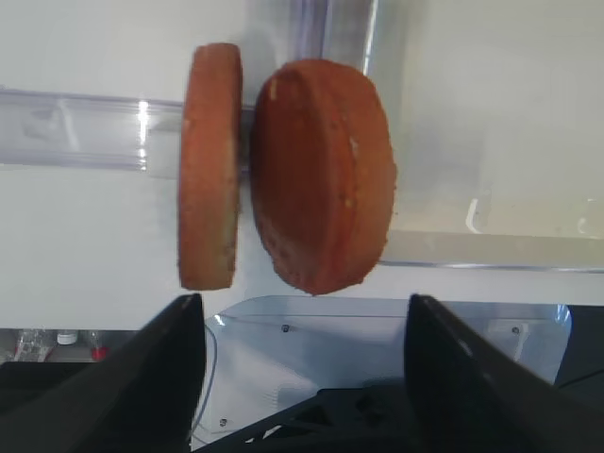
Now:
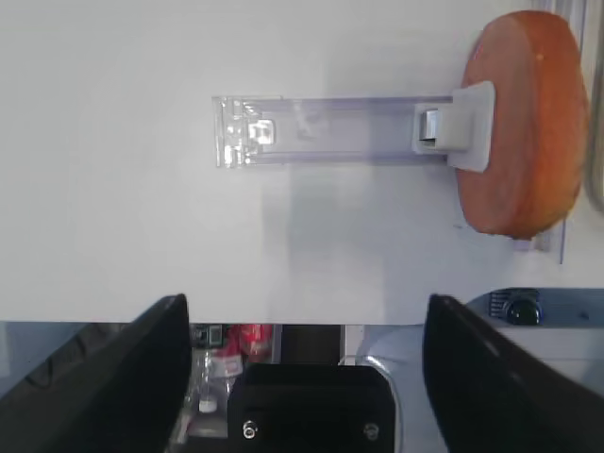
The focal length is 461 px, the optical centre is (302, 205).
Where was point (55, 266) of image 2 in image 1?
out of view
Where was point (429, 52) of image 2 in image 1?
[177, 51]
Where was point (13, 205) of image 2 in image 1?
out of view
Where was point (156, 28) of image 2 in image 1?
out of view
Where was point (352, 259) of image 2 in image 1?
[102, 266]
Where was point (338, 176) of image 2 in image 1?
[79, 180]
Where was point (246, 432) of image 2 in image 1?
out of view
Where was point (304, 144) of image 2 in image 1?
[34, 142]
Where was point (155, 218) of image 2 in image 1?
out of view
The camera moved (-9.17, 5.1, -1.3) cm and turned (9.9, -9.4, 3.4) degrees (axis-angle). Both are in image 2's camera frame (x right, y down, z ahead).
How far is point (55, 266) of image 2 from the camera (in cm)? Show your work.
Same point in image 1: out of view, so can't triangulate
Estimated depth ≈ 27.5 cm
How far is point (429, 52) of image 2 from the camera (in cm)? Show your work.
Same point in image 1: (177, 51)
Lens distortion: small
With the camera's turn undone = (177, 51) rotated by (-9.9, 9.4, -3.4) degrees = (253, 144)
Disparity in x = 253 − 429 = -176 px
Pixels from centre = 253 − 302 = -49 px
Depth = (focal length × move right − pixels from centre × move ahead) ÷ disparity = (461 × (-9.17) − (-49) × (-1.3)) ÷ (-176) = (-4227.37 − 63.7) ÷ (-176) = -4291.07 ÷ (-176) = 24.4 cm
